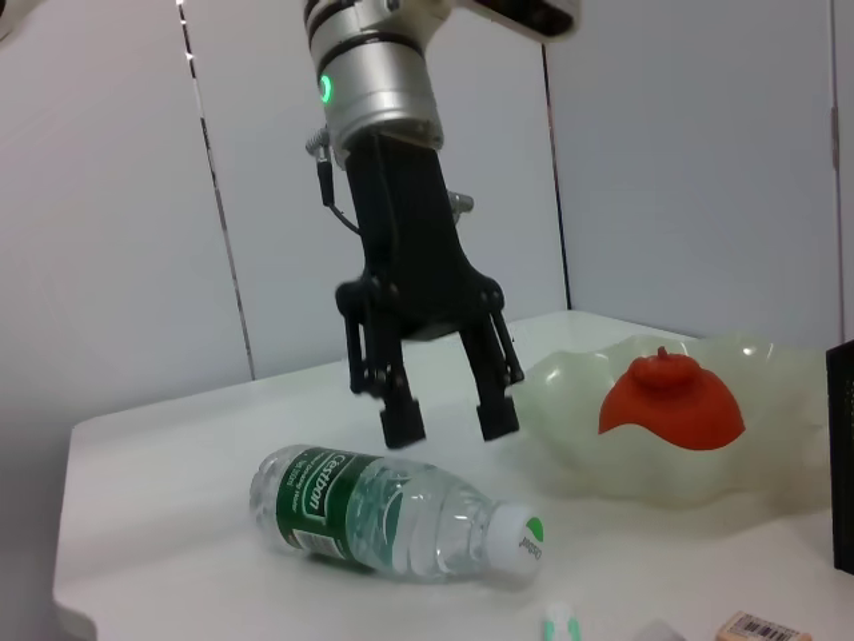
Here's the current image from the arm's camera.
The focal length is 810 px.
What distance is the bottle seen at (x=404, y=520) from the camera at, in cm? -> 42
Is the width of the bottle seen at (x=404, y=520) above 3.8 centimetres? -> yes
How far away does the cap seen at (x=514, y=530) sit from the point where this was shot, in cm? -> 39
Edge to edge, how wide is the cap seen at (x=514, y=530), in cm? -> 3
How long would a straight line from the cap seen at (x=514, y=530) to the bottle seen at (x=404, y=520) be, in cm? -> 6
